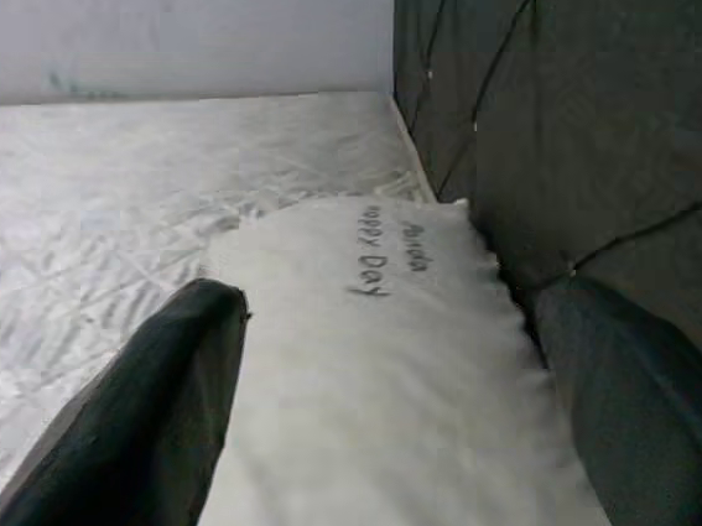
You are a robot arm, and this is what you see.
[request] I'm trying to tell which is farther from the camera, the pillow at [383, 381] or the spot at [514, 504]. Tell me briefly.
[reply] I think the pillow at [383, 381].
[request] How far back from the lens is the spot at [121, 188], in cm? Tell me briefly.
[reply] Estimated at 90.7cm.
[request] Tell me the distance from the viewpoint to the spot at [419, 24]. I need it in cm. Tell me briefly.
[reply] Estimated at 90.3cm.
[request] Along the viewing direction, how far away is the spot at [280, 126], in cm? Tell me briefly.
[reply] Looks like 111.0cm.
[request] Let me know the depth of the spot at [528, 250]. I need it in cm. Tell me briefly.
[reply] About 48.0cm from the camera.
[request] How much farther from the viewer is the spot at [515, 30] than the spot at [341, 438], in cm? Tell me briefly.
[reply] 16.6cm more distance.
